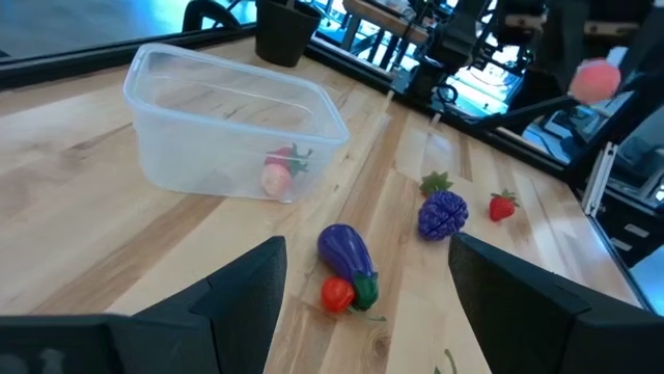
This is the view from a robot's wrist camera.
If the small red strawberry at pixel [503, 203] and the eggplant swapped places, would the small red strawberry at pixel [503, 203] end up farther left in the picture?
yes
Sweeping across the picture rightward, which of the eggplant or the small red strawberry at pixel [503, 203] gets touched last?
the small red strawberry
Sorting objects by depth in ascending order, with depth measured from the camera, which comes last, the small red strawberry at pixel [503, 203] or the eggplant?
the small red strawberry
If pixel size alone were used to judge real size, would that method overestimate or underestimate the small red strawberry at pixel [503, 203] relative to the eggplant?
underestimate
